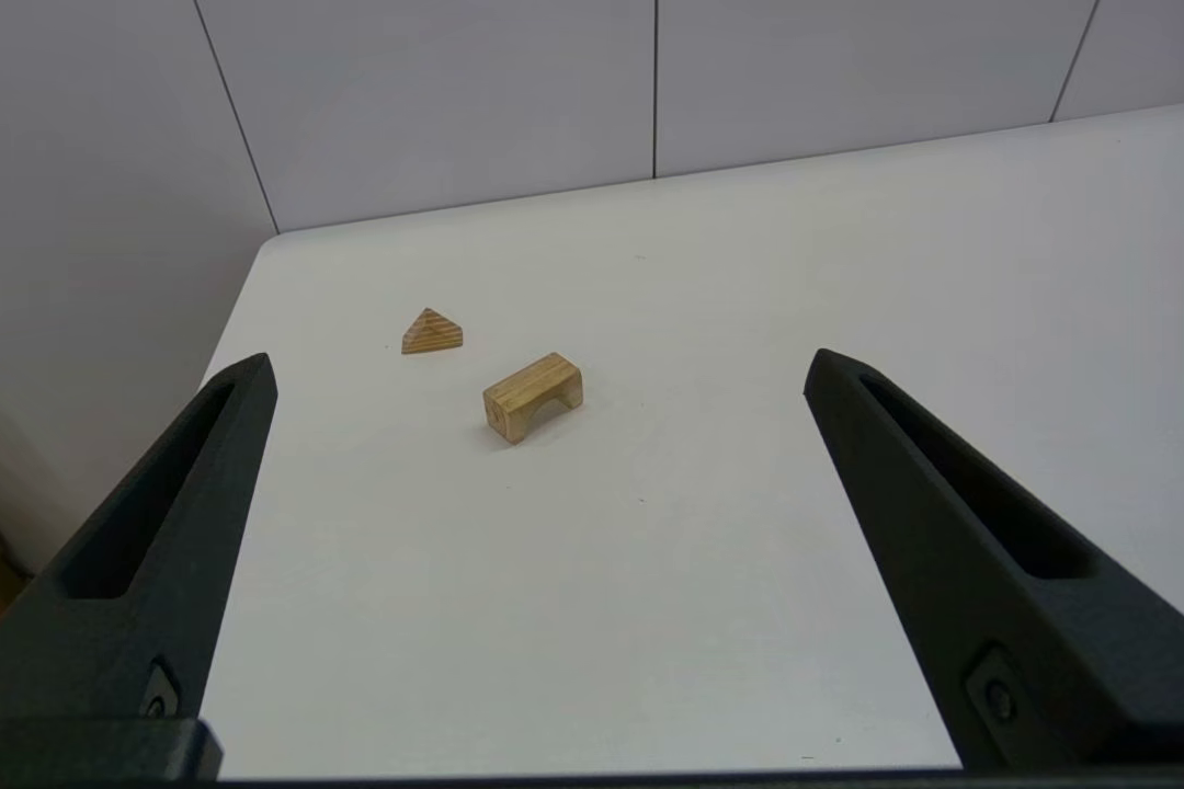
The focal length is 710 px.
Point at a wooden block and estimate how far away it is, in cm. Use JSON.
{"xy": [545, 381], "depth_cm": 45.6}
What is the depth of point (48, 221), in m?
0.72
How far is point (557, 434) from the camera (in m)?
0.46
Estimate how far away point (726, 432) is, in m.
0.44
